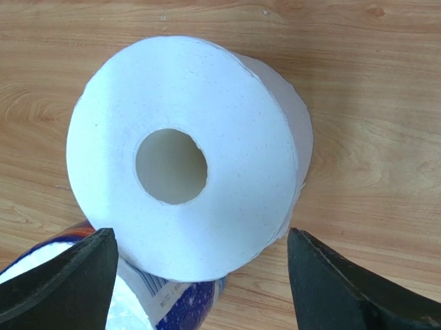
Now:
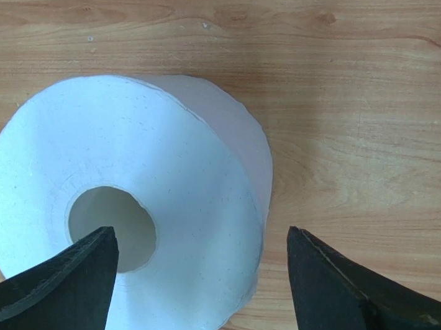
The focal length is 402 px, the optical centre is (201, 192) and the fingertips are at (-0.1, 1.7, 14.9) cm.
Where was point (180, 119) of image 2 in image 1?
[239, 76]
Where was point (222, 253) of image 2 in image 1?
[261, 192]
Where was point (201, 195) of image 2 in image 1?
[250, 141]
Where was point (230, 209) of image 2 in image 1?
[272, 154]
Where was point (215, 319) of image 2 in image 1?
[249, 251]
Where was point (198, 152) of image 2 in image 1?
[251, 104]
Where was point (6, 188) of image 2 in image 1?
[89, 125]
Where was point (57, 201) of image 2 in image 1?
[129, 139]
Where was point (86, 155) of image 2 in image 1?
[157, 101]
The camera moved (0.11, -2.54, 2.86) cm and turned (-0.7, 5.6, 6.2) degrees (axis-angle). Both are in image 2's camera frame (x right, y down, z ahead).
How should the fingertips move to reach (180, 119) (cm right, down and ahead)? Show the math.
Match in image 1: (239, 76)
Lens distortion: small
With the camera's turn undone = (239, 76) rotated by (0.7, -5.6, -6.2) degrees = (187, 70)
Shift in y = 70 - 119 = -49 px
Pixels from centre = 70 - 192 = -122 px
Depth = (focal length * move down - pixels from centre * move ahead) / shift = (402 * (-2.54) - (-122) * 2.86) / (-49) = (-1021.08 - (-348.92)) / (-49) = -672.16 / (-49) = 13.7 cm
Right of the camera = (x - centre x) * depth / focal length = (180 - 201) * 13.7 / 402 = -0.7 cm
Down from the camera = (y - centre y) * depth / focal length = (119 - 192) * 13.7 / 402 = -2.5 cm
From the fingertips = (right, down, depth) - fingertips = (-0.7, -2.5, 13.7) - (-0.1, 1.7, 14.9) = (-0.6, -4.2, -1.2) cm
Would closing now pinch that exact spot? no
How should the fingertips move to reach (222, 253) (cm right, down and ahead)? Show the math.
Match in image 1: (261, 192)
Lens distortion: small
With the camera's turn undone = (261, 192) rotated by (0.7, -5.6, -6.2) degrees = (221, 183)
Shift in y = 183 - 253 = -70 px
Pixels from centre = 183 - 192 = -9 px
Depth = (focal length * move down - pixels from centre * move ahead) / shift = (402 * (-2.54) - (-9) * 2.86) / (-70) = (-1021.08 - (-25.74)) / (-70) = -995.34 / (-70) = 14.2 cm
Right of the camera = (x - centre x) * depth / focal length = (222 - 201) * 14.2 / 402 = 0.7 cm
Down from the camera = (y - centre y) * depth / focal length = (253 - 192) * 14.2 / 402 = 2.2 cm
From the fingertips = (right, down, depth) - fingertips = (0.7, 2.2, 14.2) - (-0.1, 1.7, 14.9) = (0.8, 0.5, -0.7) cm
Would closing now pinch that exact spot? yes
